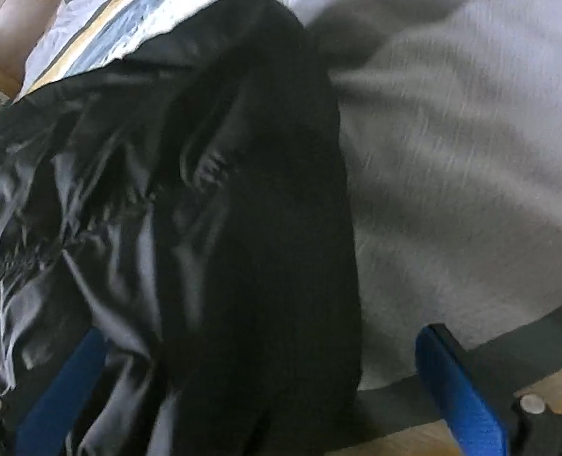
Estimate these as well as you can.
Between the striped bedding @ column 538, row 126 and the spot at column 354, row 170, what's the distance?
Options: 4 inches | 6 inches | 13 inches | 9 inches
4 inches
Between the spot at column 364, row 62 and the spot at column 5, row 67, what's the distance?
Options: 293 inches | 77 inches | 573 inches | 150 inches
77 inches
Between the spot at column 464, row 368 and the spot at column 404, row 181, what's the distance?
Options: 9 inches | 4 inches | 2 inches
4 inches
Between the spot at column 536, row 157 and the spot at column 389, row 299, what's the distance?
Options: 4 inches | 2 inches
4 inches
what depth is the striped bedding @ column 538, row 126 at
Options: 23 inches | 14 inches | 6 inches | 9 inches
6 inches
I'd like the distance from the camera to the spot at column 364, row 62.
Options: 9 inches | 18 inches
9 inches
